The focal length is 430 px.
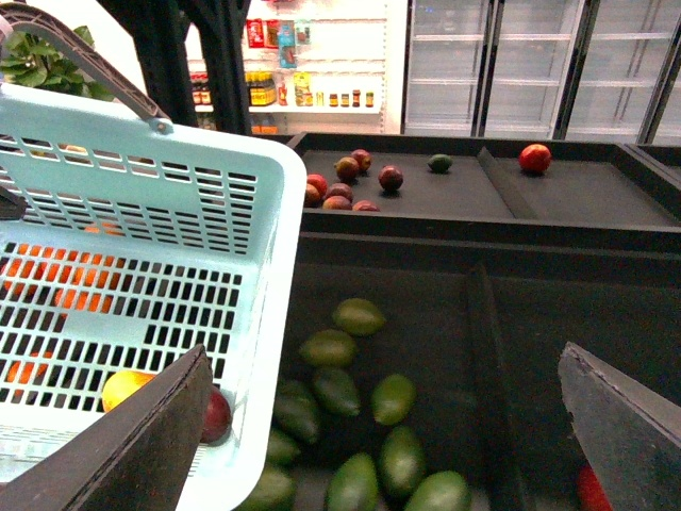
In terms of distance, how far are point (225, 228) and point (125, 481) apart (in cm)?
42.0

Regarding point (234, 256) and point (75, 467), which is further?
point (234, 256)

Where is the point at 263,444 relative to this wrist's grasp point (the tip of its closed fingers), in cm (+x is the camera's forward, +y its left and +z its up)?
(18.4, 6.0, -10.2)

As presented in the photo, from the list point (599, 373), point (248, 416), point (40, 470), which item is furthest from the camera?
point (248, 416)

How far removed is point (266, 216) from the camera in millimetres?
431

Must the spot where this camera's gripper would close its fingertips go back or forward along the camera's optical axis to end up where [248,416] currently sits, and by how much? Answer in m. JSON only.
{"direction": "forward", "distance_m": 0.188}

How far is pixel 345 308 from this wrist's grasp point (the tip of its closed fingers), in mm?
589

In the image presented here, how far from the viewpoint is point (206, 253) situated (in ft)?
1.690

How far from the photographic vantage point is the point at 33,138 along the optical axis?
1.192ft

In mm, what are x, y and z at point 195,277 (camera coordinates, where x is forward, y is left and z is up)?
(514, 177, -20)

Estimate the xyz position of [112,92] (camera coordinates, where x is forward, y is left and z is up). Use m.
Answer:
(0.311, 0.169, 0.125)

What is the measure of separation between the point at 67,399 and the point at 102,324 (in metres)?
0.085

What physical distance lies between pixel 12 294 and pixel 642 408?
1.905ft

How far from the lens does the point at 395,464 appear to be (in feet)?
1.679

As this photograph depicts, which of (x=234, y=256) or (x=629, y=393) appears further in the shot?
(x=234, y=256)

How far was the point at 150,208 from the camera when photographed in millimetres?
460

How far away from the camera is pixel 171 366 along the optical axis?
0.280 ft

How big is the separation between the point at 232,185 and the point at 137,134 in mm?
91

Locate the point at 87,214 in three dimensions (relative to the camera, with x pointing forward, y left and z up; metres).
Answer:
(0.467, 0.281, 0.051)

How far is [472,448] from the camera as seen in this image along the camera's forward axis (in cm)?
57.5

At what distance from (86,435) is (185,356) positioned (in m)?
0.024

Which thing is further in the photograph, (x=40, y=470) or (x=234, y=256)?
(x=234, y=256)

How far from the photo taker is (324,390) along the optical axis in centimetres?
56.1

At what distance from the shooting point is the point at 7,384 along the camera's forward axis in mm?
437

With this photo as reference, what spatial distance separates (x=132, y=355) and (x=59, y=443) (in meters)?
0.121

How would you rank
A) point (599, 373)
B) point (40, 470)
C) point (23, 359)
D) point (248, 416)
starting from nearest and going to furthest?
point (40, 470)
point (599, 373)
point (248, 416)
point (23, 359)

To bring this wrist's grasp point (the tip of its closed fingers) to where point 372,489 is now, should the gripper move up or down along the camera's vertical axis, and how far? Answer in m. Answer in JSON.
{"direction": "down", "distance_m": 0.243}
